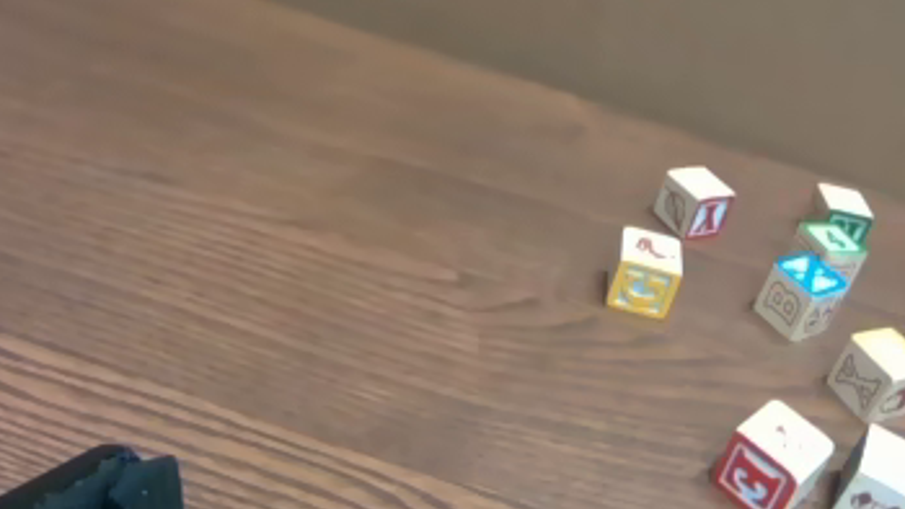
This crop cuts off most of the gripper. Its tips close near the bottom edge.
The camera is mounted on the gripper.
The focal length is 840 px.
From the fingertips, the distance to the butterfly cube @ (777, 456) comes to two hundred thirty-five millimetres.
